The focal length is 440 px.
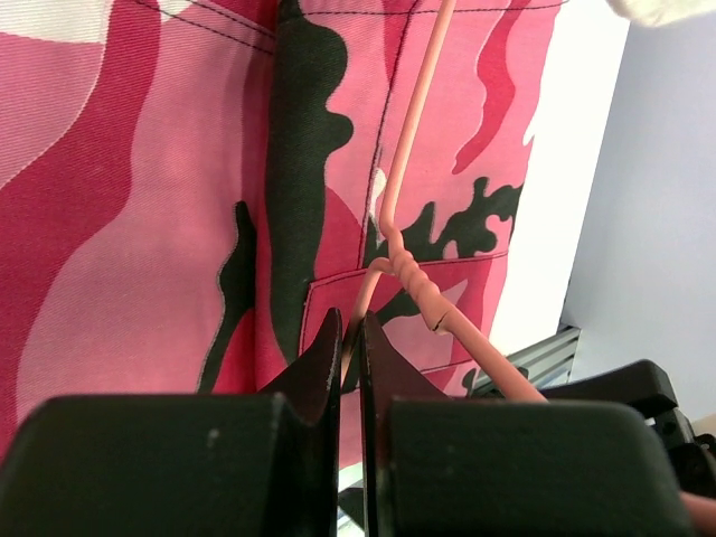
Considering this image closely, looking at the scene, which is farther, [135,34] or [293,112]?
[293,112]

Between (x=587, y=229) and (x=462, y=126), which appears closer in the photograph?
(x=462, y=126)

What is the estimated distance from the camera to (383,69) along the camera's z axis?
163 millimetres

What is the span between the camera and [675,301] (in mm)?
604

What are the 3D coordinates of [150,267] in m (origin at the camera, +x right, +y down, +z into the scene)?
(-0.072, -0.001, 0.152)

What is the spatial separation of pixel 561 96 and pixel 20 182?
45.2cm

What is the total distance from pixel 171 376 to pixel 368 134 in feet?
0.395

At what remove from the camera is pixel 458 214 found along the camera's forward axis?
0.230 metres

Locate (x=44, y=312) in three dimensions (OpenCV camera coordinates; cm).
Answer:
(-9.5, 1.3, 13.1)

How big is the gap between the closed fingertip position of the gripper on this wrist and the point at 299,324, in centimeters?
4.8

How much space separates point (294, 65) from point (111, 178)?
71 mm

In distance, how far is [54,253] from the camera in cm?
13.0

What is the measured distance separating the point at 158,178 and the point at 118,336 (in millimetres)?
55

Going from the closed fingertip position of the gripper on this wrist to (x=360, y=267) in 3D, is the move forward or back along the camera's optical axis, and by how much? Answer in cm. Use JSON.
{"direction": "forward", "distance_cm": 5.2}

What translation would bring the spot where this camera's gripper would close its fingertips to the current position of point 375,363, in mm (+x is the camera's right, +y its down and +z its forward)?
(7, 3, -50)

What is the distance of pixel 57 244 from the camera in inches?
5.13

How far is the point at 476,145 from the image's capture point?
212 mm

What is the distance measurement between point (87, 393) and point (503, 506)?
0.506 ft

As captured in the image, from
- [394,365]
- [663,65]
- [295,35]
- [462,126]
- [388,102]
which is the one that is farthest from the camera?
[663,65]

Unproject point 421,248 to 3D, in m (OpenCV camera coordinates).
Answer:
(0.032, -0.011, 0.224)

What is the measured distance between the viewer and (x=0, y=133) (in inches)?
4.43

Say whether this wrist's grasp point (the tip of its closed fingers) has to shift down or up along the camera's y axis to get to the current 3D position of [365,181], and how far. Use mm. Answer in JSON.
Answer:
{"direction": "up", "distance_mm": 55}

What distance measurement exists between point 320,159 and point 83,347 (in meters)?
0.103

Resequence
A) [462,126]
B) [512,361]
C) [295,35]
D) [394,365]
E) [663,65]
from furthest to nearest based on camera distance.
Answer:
[663,65] → [512,361] → [462,126] → [295,35] → [394,365]

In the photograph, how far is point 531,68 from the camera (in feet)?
0.662

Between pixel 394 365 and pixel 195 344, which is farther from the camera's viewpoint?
pixel 195 344

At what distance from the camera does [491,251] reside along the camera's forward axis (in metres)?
0.263
